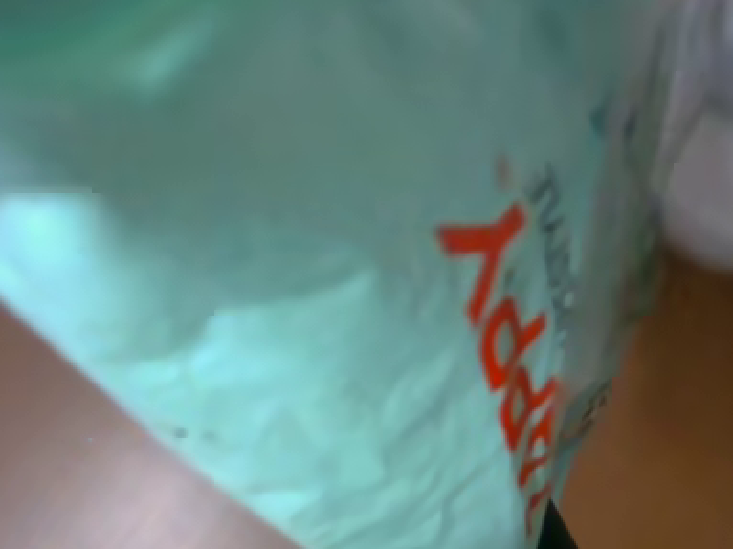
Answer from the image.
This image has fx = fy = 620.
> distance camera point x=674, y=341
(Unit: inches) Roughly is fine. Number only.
10
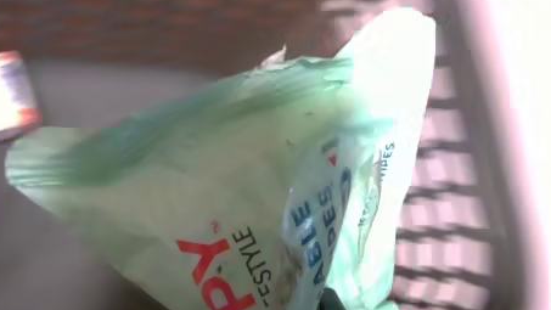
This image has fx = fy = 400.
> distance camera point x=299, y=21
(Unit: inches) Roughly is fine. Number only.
14
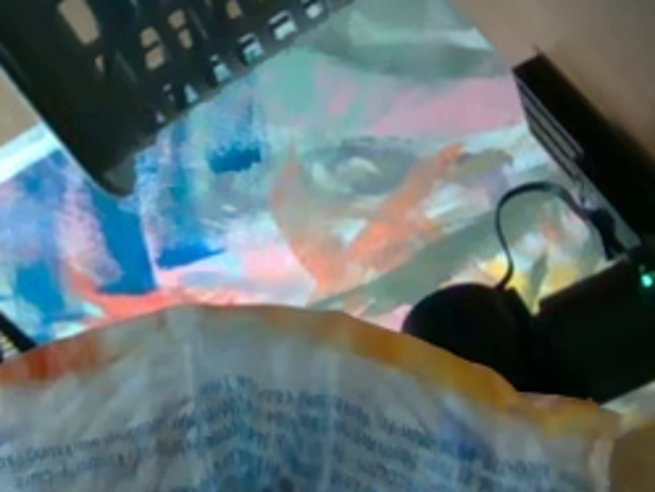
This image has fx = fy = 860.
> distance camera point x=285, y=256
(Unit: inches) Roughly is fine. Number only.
44
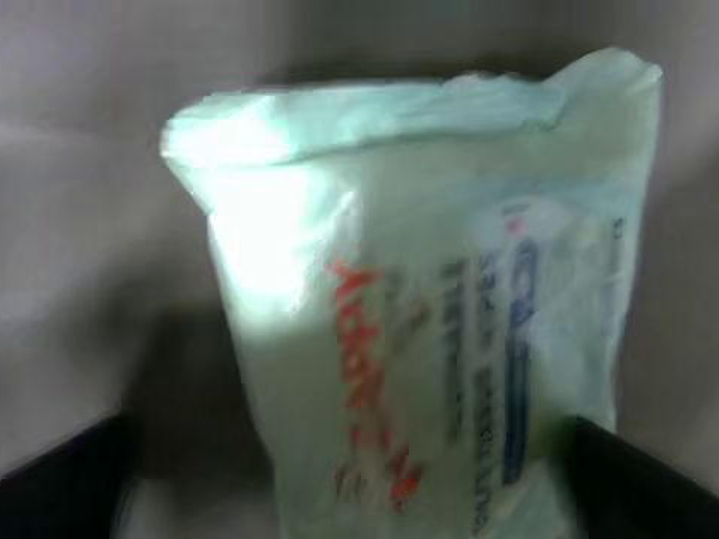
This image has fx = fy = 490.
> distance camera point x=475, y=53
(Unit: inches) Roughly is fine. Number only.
3
